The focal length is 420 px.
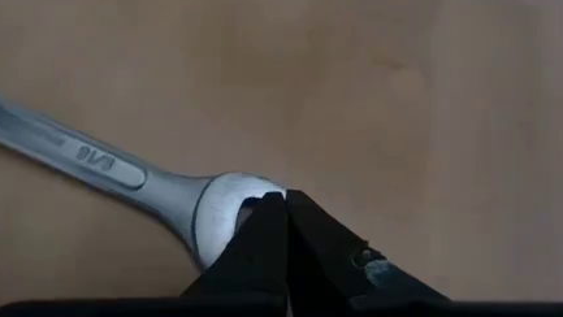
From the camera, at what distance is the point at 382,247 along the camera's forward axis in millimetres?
108

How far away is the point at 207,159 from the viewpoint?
0.105 metres

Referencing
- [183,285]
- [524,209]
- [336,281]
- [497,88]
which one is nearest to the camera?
[336,281]

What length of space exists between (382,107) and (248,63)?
0.134ft

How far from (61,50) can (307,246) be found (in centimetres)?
8.2

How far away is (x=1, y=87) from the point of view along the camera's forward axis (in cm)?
9.9

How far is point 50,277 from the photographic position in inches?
3.63

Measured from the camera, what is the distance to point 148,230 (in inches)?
3.96

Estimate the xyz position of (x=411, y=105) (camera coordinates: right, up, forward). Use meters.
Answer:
(0.038, 0.016, 0.127)

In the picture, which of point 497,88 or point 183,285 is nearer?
point 183,285

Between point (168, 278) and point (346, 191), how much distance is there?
0.050 metres

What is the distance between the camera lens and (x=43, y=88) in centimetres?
10.1

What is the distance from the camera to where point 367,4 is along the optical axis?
0.458 feet

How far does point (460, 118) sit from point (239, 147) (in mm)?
69

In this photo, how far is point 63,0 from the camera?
0.365ft

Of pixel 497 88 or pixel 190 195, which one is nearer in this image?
pixel 190 195

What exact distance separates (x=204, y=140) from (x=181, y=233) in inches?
0.94

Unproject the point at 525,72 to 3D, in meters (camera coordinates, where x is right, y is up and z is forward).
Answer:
(0.082, 0.029, 0.148)

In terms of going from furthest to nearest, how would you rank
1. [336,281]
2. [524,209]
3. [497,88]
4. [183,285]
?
[497,88] → [524,209] → [183,285] → [336,281]

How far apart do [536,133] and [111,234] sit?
0.427ft

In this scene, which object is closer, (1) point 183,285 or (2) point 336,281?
(2) point 336,281

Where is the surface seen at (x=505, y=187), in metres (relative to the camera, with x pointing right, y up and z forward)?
(0.062, -0.008, 0.123)

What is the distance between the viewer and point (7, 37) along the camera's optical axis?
0.104 meters
